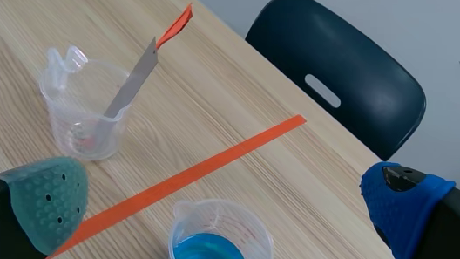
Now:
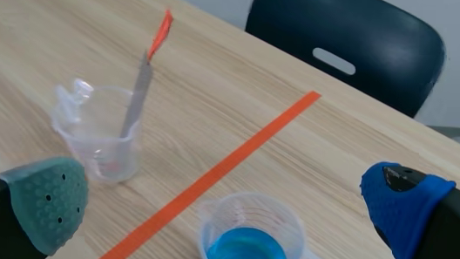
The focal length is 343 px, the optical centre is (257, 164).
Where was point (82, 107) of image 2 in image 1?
[70, 76]
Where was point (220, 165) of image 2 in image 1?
[198, 166]
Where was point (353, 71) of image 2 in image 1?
[338, 105]
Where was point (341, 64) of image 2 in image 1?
[328, 95]
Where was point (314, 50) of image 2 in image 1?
[307, 76]
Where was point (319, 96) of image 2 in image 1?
[304, 121]
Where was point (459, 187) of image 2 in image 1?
hidden
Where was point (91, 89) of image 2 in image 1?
[85, 60]
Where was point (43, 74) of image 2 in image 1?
[33, 31]
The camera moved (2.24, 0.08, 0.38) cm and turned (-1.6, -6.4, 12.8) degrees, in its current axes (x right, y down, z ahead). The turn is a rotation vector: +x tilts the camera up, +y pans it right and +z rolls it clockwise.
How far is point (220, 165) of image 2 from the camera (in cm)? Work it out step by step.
Same point in image 1: (198, 166)
Lens distortion: small
Corrected for the turn = (198, 166) rotated by (1.6, 6.4, -12.8) degrees = (237, 165)
Parallax in x = 237 - 220 = 17 px
Pixels from centre = 237 - 257 = -20 px
Depth = (focal length × move right - pixels from centre × move ahead) / parallax = (343 × 2.24 - (-20) × 0.38) / 17 = (768.32 - (-7.6)) / 17 = 775.92 / 17 = 45.6 cm
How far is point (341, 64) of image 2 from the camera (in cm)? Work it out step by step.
Same point in image 1: (328, 95)
Lens distortion: small
Corrected for the turn = (328, 95) rotated by (1.6, 6.4, -12.8) degrees = (350, 64)
Parallax in x = 350 - 341 = 9 px, too small to triangulate
Depth by eye ≈ 77.5 cm
